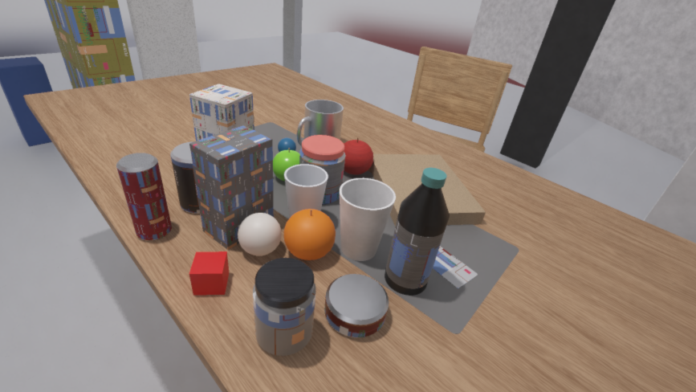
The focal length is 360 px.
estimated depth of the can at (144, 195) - 524 millimeters
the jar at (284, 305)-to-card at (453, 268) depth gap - 208 millimeters
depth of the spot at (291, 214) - 621 millimeters
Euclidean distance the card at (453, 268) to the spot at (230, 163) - 385 millimeters
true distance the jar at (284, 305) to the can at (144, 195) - 292 millimeters
